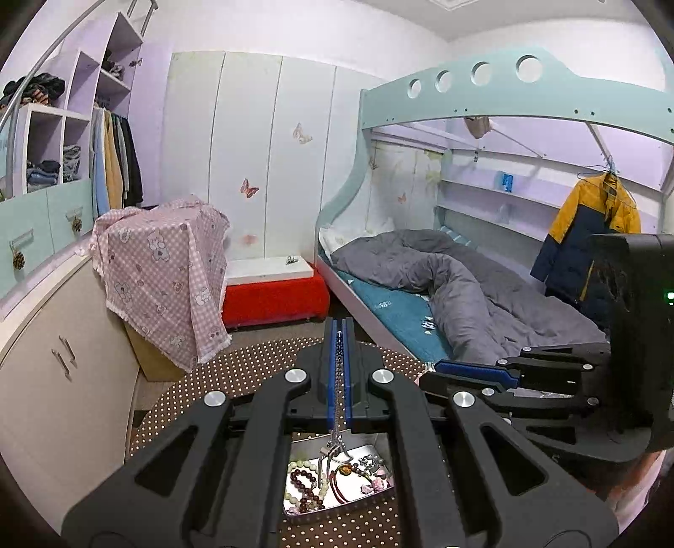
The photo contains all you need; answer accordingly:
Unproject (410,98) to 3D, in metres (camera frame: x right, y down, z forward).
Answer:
(0.390, -0.880, 1.169)

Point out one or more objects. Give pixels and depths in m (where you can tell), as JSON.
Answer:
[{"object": "silver chain necklace", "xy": [337, 439]}, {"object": "metal tray", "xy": [379, 443], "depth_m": 0.277}, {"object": "cabinet", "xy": [63, 380]}, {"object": "red cord", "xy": [336, 490]}]

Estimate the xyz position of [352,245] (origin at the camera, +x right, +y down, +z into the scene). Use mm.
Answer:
(94, -101, 1694)

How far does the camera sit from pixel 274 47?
1257 millimetres

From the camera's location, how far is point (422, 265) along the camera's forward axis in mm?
1289

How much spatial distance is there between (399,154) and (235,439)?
212.4 cm

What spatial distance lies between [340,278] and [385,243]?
399 millimetres

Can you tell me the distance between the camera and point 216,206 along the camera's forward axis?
1534 mm

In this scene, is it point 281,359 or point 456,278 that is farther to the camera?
point 456,278

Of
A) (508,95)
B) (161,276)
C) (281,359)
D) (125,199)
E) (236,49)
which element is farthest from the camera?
(236,49)

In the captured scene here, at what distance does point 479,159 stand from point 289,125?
149.5 cm

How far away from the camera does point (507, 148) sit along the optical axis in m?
1.50

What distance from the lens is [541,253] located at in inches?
44.69

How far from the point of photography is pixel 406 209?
2115 millimetres

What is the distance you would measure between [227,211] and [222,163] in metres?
0.32

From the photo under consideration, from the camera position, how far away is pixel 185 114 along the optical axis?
3.997 feet

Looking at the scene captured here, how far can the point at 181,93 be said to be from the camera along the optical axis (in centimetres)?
114.7

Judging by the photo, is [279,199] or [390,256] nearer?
[390,256]
